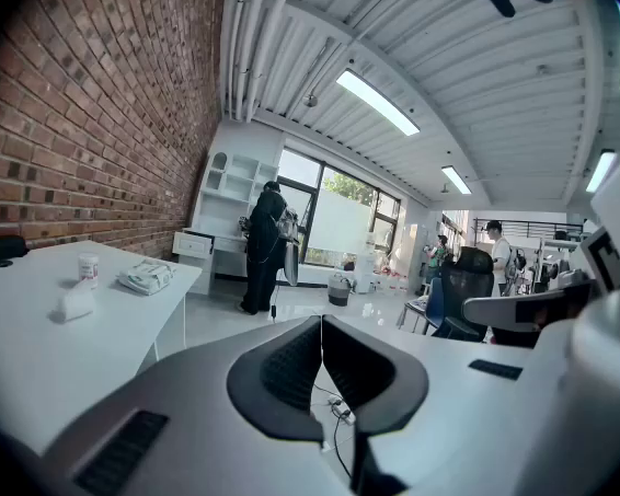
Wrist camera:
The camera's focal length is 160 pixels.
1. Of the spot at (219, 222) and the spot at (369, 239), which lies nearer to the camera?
the spot at (219, 222)
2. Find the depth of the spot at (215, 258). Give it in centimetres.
212 cm
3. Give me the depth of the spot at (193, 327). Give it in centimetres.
120 cm
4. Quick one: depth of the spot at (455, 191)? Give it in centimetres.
323 cm
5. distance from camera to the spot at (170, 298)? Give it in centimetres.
35 cm
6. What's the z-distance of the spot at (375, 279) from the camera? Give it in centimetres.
352 cm
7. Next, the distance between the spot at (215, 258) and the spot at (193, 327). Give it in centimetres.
111 cm
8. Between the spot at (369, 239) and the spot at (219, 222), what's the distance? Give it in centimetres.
285 cm
